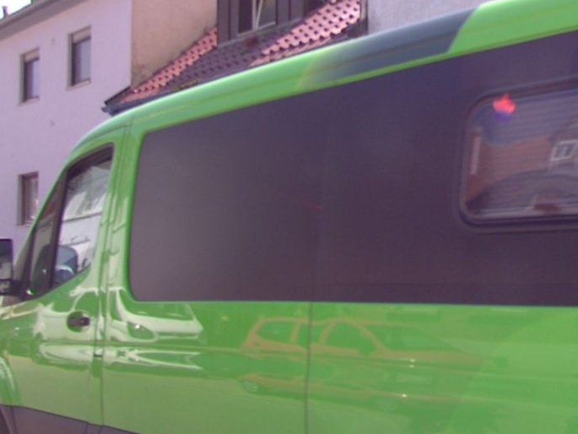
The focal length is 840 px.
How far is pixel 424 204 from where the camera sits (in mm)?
2530

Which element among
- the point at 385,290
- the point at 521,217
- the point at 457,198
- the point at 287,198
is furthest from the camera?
the point at 287,198

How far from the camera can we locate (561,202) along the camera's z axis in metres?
2.11

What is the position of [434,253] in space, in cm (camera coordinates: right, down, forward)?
(45, 11, 257)

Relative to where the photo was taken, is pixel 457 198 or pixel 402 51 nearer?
pixel 457 198

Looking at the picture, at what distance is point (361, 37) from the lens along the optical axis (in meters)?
2.97

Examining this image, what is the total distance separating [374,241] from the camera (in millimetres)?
2711

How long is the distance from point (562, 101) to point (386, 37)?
2.64 ft

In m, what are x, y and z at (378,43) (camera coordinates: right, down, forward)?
(0.31, -0.58, 2.91)

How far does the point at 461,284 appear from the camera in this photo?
2.40 meters

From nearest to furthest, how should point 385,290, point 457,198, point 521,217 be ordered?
point 521,217 → point 457,198 → point 385,290

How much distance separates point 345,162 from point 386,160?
0.19 meters

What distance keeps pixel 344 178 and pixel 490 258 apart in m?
0.73

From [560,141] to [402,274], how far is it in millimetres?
805

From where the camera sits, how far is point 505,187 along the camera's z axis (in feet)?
7.65

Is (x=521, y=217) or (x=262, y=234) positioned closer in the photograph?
(x=521, y=217)

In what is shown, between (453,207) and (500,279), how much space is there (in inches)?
12.0

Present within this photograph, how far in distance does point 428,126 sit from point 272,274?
93 centimetres

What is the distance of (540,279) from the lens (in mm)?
2089

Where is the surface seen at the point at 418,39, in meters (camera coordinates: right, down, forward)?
(0.42, -0.56, 2.71)

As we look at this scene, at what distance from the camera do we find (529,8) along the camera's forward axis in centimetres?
236

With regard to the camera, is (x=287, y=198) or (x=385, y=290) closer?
(x=385, y=290)

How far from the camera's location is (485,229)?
2322 millimetres
